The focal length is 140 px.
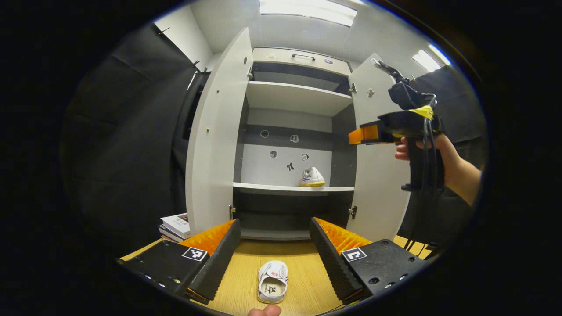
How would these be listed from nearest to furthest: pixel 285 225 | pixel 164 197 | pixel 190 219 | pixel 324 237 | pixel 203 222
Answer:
pixel 324 237
pixel 190 219
pixel 203 222
pixel 285 225
pixel 164 197

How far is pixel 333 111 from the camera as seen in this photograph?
0.638m

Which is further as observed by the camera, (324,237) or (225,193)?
(225,193)

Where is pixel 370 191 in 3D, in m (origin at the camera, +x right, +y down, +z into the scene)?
(0.278, 0.112, 0.359)

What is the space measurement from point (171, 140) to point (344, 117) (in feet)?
3.186

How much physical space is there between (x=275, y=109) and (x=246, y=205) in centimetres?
57.3

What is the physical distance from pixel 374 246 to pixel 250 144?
0.689 m

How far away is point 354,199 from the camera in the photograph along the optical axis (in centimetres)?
43.0

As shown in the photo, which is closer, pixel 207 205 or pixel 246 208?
pixel 207 205

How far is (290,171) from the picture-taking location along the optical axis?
71.8 cm

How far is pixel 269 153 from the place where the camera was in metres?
0.707

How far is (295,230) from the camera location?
44.1 centimetres

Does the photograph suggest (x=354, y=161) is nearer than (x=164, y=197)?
Yes

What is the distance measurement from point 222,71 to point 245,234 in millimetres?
505

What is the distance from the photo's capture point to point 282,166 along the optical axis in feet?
2.341

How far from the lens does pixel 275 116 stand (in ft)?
2.318

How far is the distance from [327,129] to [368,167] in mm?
409

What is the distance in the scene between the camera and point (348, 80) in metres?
0.483

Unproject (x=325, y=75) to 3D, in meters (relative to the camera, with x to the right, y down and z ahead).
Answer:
(0.210, -0.441, 0.518)

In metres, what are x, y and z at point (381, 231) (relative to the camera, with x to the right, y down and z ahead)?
(0.279, 0.226, 0.259)

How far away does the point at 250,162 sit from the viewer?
2.289 feet

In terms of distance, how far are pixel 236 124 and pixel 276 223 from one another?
1.427ft

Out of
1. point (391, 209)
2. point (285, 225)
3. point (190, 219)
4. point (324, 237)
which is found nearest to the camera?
point (324, 237)
